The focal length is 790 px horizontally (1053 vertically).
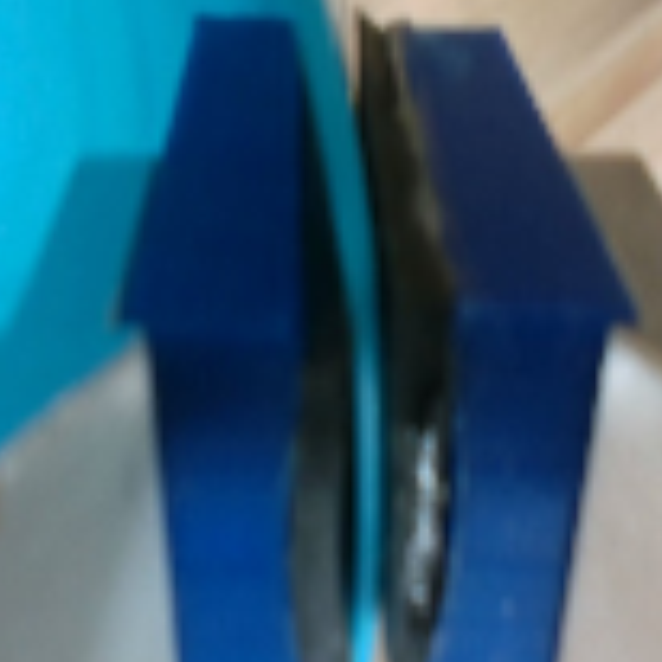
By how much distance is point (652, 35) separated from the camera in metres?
0.518

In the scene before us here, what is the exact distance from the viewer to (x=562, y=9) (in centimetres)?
48.5

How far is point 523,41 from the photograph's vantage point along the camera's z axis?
484 mm

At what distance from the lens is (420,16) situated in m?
0.454

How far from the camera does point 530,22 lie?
0.480 m
